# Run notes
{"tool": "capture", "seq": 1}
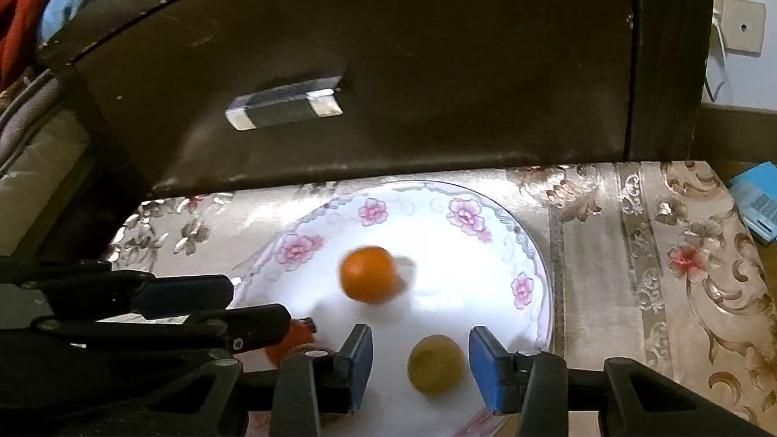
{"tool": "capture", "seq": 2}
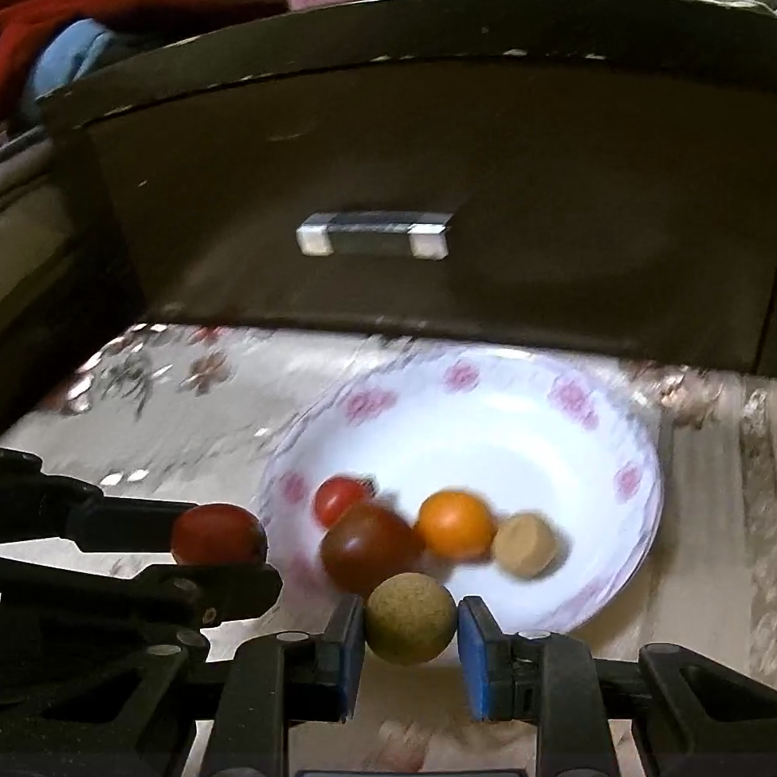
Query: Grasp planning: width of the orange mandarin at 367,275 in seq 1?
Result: 3.3 cm
